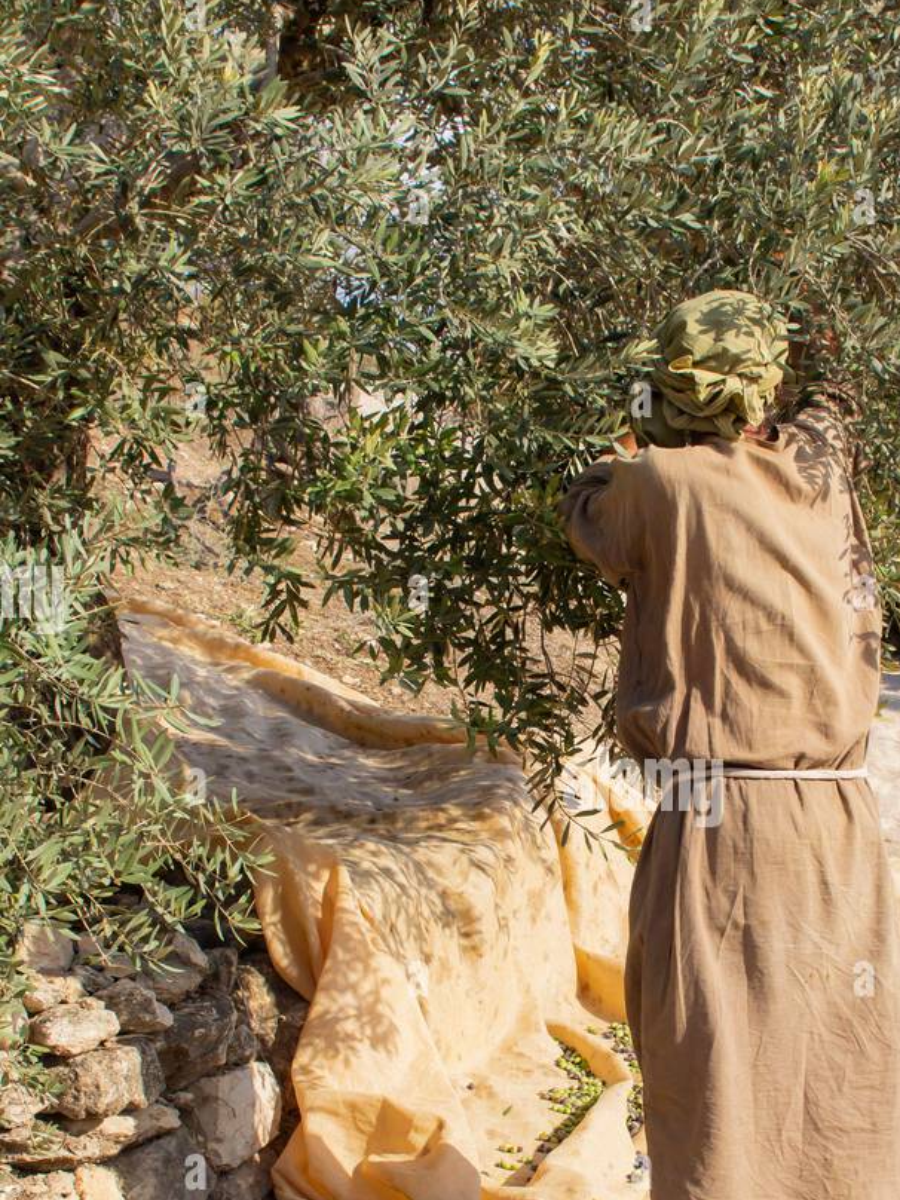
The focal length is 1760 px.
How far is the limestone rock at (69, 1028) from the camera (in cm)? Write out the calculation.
Opposite edges: (32, 1043), (116, 1015)
Actual size ≈ 23.3 cm
Size in the image = sqrt((116 - 32)^2 + (1043 - 1015)^2) = 89 px
Depth = focal length * actual size / size in the image = 1760 * 23.3 / 89 = 460.8 cm
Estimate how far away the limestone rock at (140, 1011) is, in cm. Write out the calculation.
Opposite edges: (121, 978), (157, 1037)
Actual size ≈ 18.7 cm
Size in the image = sqrt((157 - 121)^2 + (1037 - 978)^2) = 69 px
Depth = focal length * actual size / size in the image = 1760 * 18.7 / 69 = 477.0 cm
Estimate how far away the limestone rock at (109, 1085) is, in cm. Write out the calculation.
Opposite edges: (54, 1106), (163, 1076)
Actual size ≈ 29.7 cm
Size in the image = sqrt((163 - 54)^2 + (1106 - 1076)^2) = 113 px
Depth = focal length * actual size / size in the image = 1760 * 29.7 / 113 = 462.6 cm
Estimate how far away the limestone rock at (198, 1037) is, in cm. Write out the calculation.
Opposite edges: (228, 996), (169, 1091)
Actual size ≈ 32.0 cm
Size in the image = sqrt((228 - 169)^2 + (1091 - 996)^2) = 112 px
Depth = focal length * actual size / size in the image = 1760 * 32.0 / 112 = 502.9 cm
